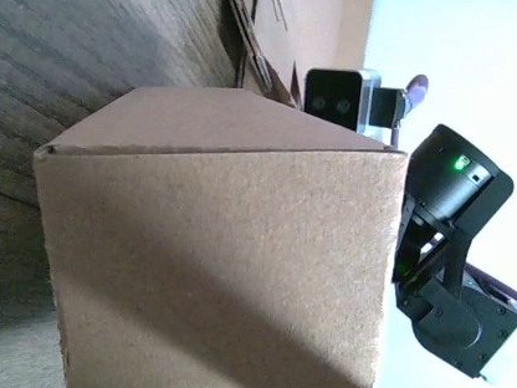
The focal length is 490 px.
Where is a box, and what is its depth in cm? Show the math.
Position in the image: (221, 223)
Opposite edges: (60, 320), (382, 320)
Size in the image = 382 - 60 = 322 px
Real size ≈ 4.7 cm
Distance from the camera = focal length × real size / size in the image = 490 × 4.7 / 322 = 7.2 cm
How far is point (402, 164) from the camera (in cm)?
6.5
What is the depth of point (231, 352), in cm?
7.3
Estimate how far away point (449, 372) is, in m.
0.72
